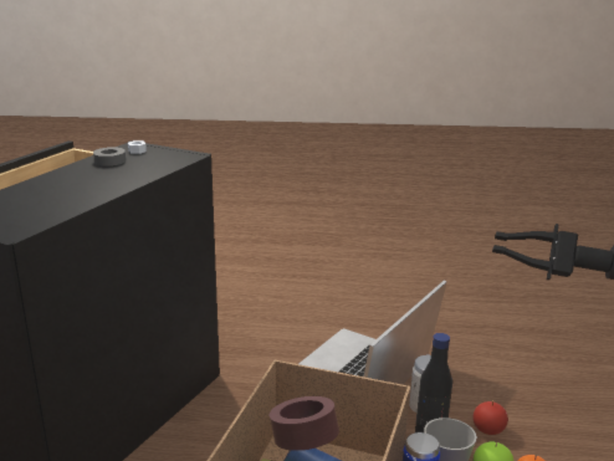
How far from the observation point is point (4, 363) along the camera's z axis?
43.98 inches

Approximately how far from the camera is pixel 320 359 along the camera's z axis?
1.681m

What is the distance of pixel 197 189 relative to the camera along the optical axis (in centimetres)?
141.1

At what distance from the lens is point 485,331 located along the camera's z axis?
1.848 meters

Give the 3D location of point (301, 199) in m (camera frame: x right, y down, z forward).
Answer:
(-0.023, -0.114, 2.724)

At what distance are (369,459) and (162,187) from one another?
2.111 feet

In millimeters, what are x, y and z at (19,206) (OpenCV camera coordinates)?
(-466, -39, 1155)

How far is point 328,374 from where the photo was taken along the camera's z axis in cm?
135.5

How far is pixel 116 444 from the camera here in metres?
1.320

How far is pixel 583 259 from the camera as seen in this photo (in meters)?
1.465

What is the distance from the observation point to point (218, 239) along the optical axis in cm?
236.2

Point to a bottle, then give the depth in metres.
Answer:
[435,384], 1.369 metres
